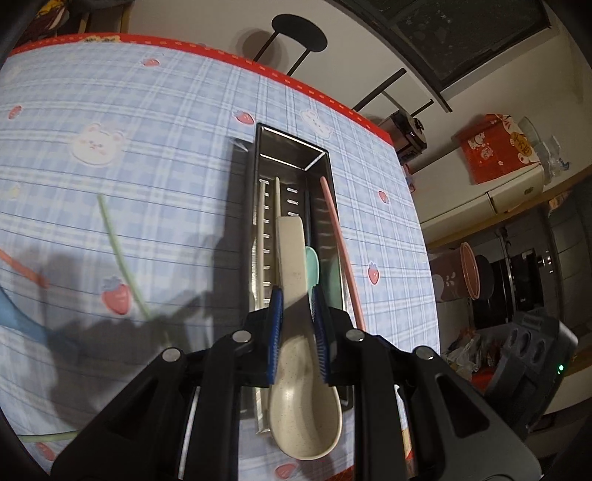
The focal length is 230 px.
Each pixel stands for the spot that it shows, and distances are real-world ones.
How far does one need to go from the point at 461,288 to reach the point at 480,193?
0.884 m

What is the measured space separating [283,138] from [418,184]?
1.760 meters

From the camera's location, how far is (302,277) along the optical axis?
122mm

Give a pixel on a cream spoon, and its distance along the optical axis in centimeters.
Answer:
(301, 388), 9.8 centimeters

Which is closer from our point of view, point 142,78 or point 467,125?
point 142,78

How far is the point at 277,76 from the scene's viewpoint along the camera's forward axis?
34.8cm

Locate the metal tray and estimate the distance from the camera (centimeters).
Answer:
[292,142], 24.3 centimeters

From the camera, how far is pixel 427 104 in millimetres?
1146

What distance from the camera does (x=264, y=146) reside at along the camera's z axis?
245mm

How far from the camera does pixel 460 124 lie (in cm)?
125.9

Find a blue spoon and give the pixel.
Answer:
(14, 314)

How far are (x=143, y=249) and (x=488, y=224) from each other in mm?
2121

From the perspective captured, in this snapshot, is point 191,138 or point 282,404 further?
point 191,138

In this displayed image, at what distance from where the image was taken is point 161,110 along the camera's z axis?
19.9 cm

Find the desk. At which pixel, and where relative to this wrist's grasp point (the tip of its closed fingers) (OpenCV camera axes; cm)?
[148,148], offset (-14.6, -12.3, 5.0)

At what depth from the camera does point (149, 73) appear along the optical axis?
200 millimetres

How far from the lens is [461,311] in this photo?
246.0cm

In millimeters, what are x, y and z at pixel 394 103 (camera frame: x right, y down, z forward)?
(629, -852, 1175)

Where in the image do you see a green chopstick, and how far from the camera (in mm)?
(118,251), 142 mm

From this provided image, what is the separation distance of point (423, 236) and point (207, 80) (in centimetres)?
192.5

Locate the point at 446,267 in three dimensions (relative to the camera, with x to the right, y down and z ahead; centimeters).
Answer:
(63.5, 12.7, 80.6)

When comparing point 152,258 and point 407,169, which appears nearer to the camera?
point 152,258
